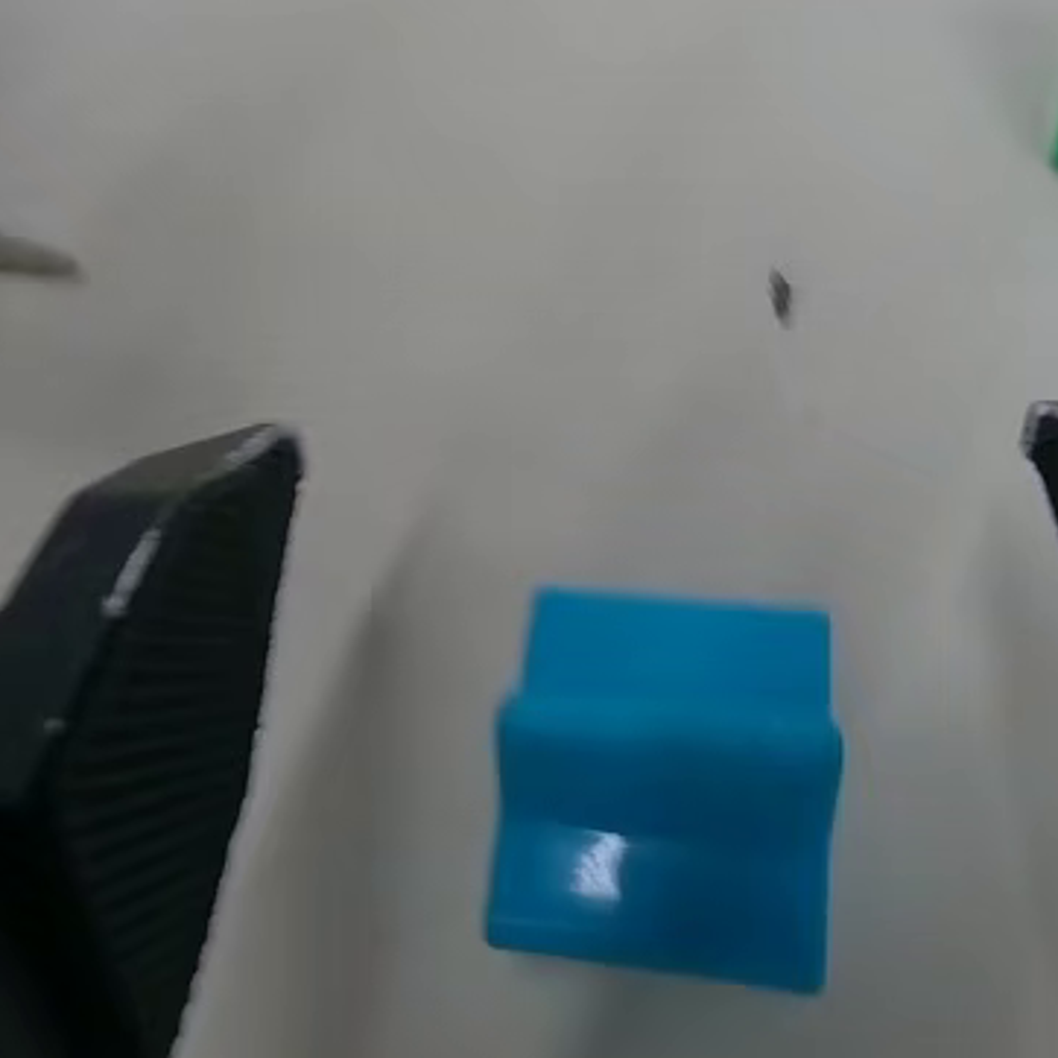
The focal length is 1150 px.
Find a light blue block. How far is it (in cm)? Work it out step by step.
Position in the image: (667, 784)
Edge pixels: (652, 972), (680, 599)
Apparent size = √((680 - 652)² + (972 - 599)²) = 374 px
Actual size ≈ 3.2 cm
Depth = focal length × actual size / apparent size = 1150 × 3.2 / 374 = 9.8 cm
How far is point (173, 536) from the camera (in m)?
0.073
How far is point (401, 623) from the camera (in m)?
0.131
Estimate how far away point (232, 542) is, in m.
0.083
